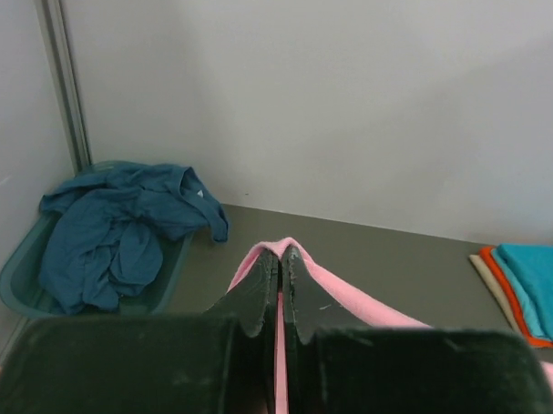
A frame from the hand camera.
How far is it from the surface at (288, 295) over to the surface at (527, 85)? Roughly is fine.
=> Estimated: 0.73 m.
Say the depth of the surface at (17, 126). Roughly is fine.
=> It's roughly 0.51 m from the lens.
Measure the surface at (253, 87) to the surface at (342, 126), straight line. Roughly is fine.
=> It comes to 0.18 m.
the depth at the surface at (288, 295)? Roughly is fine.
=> Roughly 0.09 m.
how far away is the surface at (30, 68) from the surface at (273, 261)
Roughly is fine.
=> roughly 0.57 m
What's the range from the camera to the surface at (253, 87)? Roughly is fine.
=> 0.63 m from the camera.
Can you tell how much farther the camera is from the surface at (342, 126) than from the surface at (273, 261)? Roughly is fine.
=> Around 0.56 m, I think.
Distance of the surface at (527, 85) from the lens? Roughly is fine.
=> About 0.62 m from the camera.
